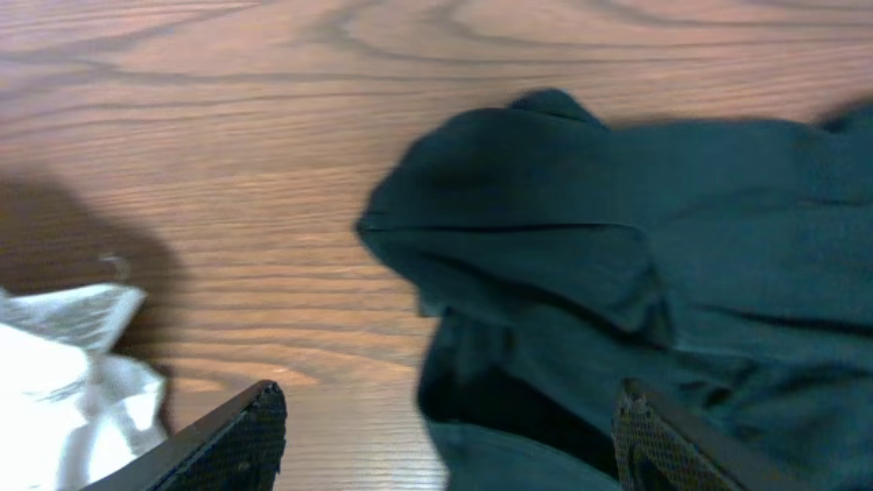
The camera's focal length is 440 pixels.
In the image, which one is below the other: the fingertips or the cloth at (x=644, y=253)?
the fingertips
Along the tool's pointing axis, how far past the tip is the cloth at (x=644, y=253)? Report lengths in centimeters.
16.7
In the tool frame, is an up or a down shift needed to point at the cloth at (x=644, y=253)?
down
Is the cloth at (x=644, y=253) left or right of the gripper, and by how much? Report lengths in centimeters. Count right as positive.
+12.4
